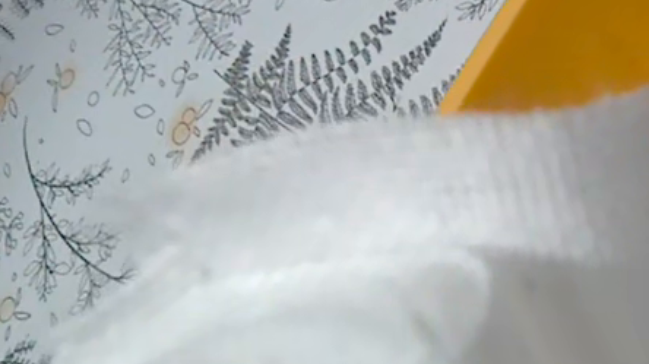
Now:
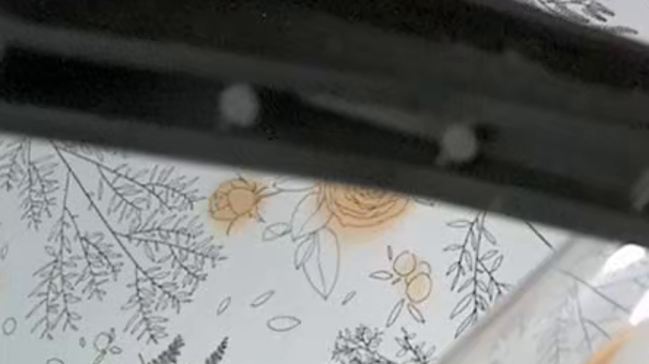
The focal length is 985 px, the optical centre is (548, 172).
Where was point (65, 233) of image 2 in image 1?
[122, 8]
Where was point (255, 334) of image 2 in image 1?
[314, 10]
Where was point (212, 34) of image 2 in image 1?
moved
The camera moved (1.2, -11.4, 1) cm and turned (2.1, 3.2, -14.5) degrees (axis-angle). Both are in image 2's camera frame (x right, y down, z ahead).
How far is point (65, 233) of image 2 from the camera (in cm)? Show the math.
In image 1: (122, 8)
Lens distortion: small, but non-square pixels can throw off triangulation
Estimated depth ≈ 38.3 cm
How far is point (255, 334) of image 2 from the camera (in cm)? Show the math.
In image 1: (314, 10)
Lens distortion: small, but non-square pixels can throw off triangulation
Estimated depth ≈ 33.6 cm
